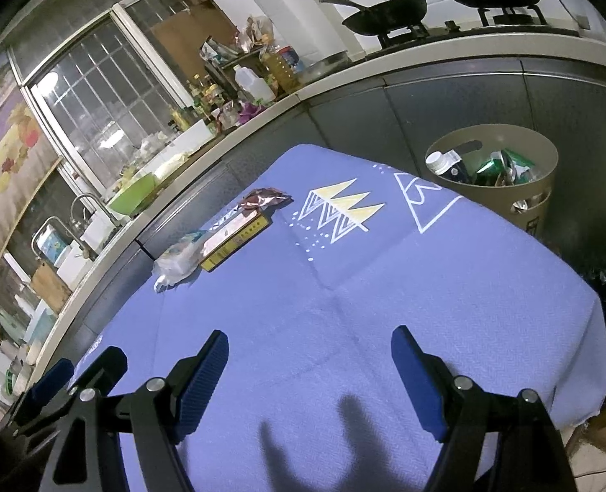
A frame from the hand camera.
The depth of the point at (x=227, y=64) exceeds that of the point at (x=437, y=288) by 32 inches.
The point at (x=119, y=182) appears at a camera distance of 41 inches.
Along the camera's viewing axis, the point at (x=146, y=272) is 28 inches out.
